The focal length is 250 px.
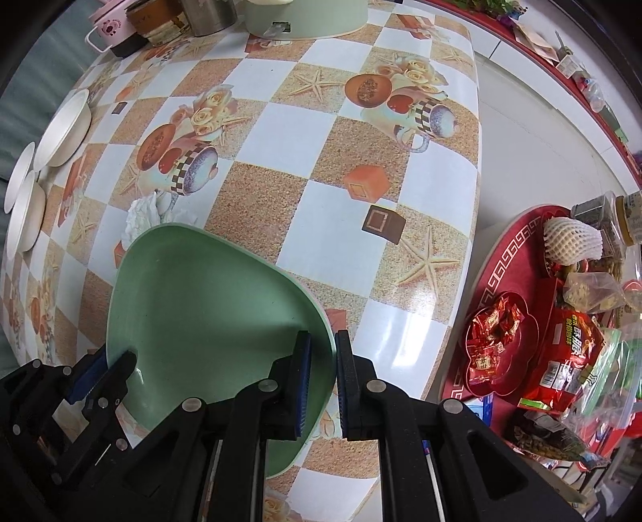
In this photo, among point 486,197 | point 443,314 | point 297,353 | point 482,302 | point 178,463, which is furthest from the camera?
point 486,197

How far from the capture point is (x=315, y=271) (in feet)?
0.51

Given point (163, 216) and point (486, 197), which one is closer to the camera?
point (163, 216)

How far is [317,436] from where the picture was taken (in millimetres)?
140

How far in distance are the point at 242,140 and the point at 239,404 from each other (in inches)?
7.20

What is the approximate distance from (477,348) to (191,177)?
39.9cm

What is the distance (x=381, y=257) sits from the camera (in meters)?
0.15

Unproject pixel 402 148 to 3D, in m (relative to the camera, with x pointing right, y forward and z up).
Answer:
(0.059, 0.161, 0.094)

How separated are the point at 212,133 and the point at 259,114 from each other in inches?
1.71

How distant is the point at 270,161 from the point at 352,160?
0.06 meters

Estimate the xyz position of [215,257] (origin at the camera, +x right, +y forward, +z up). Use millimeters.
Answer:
(-58, 125, 9)

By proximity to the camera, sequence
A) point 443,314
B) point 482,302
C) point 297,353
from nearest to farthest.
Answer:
point 297,353 → point 443,314 → point 482,302

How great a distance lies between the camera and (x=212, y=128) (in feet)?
0.56

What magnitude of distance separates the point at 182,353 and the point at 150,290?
0.04 meters

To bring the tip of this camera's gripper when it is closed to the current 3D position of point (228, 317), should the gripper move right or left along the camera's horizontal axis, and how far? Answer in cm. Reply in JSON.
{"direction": "left", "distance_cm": 5.4}

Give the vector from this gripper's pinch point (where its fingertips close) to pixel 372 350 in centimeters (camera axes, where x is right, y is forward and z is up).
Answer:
(2.9, 1.8, -1.1)

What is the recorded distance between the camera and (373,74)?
0.569 feet

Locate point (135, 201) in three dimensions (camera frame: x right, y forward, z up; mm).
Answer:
(-154, 152, 60)

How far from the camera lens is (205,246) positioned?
0.402 feet

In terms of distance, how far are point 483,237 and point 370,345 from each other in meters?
0.50

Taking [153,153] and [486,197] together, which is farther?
[486,197]

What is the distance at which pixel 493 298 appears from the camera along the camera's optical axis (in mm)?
348

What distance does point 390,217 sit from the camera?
155 mm

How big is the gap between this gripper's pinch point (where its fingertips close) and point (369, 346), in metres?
0.03

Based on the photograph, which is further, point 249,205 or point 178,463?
point 249,205

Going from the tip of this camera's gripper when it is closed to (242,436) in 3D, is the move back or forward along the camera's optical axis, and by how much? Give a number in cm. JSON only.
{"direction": "back", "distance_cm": 7.6}

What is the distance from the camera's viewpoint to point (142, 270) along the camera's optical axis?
0.407ft
